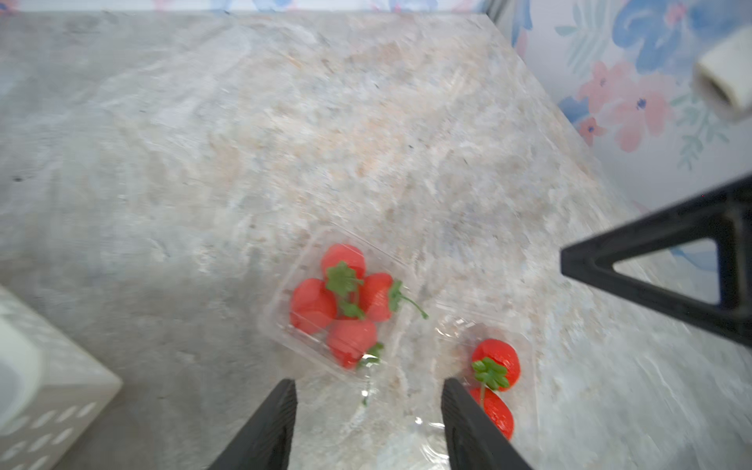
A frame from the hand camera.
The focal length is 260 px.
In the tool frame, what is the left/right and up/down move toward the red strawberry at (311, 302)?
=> Left by 4.5 centimetres and down by 4.7 centimetres
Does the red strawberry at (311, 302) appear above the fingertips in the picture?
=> Yes
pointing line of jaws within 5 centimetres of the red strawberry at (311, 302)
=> No
